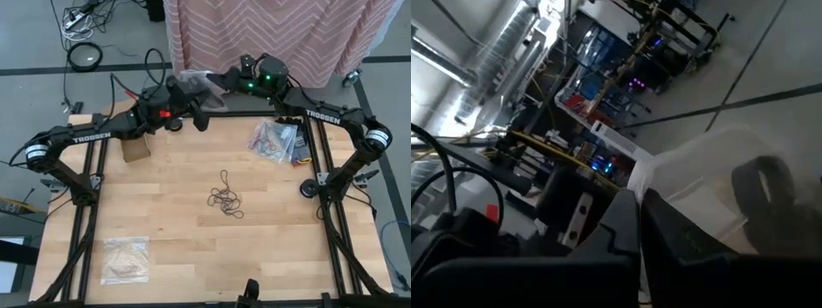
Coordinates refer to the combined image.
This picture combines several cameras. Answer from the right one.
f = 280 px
The camera is separated from the spot at (727, 27) by 3.8 metres.
The camera is separated from the spot at (600, 16) by 5.0 metres.
The spot at (672, 79) appears at a camera distance of 4.6 metres.
From the lens, the spot at (497, 39) is about 4.1 metres away.
Relative to the camera, the spot at (574, 240) sits at a depth of 0.2 metres.
